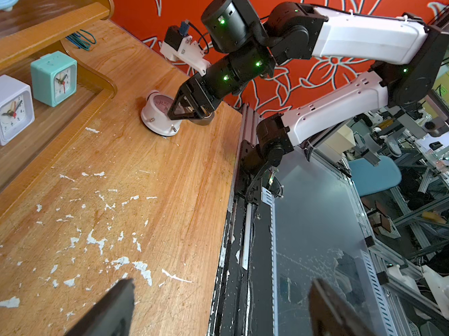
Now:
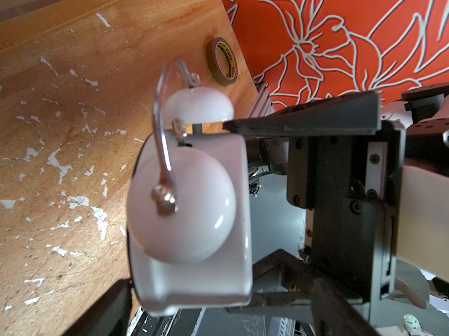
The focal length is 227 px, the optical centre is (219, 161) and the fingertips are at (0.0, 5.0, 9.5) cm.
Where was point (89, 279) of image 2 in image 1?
[152, 321]
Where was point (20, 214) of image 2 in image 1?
[80, 287]
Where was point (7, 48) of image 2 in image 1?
[36, 178]
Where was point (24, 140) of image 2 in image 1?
[67, 233]
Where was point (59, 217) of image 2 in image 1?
[109, 279]
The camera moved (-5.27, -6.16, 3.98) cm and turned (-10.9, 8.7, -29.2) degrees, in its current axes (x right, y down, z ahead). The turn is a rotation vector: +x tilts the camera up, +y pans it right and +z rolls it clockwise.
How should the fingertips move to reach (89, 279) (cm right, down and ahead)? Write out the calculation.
Same point in image 1: (152, 321)
Lens distortion: small
Without the rotation = (152, 321) rotated by (10.9, -8.7, 29.2) degrees = (62, 216)
Disparity in y = 216 − 279 = -63 px
Pixels from centre = 216 − 161 = 55 px
Depth = (focal length × move down − pixels from centre × move ahead) ÷ disparity = (227 × (-6.16) − 55 × 3.98) ÷ (-63) = (-1398.32 − 218.9) ÷ (-63) = -1617.22 ÷ (-63) = 25.7 cm
Right of the camera ≈ -14.7 cm
Down from the camera ≈ 12.6 cm
From the fingertips = (right, down, depth) − fingertips = (-14.7, 12.6, 25.7) − (0.0, 5.0, 9.5) = (-14.7, 7.6, 16.2) cm
Would closing now pinch that exact spot? no
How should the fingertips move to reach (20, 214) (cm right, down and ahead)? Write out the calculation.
Same point in image 1: (80, 287)
Lens distortion: small, but non-square pixels can throw off triangulation
Depth ≈ 20.8 cm
Right of the camera ≈ -18.3 cm
Down from the camera ≈ 4.6 cm
From the fingertips = (right, down, depth) − fingertips = (-18.3, 4.6, 20.8) − (0.0, 5.0, 9.5) = (-18.3, -0.4, 11.3) cm
Would closing now pinch that exact spot? no
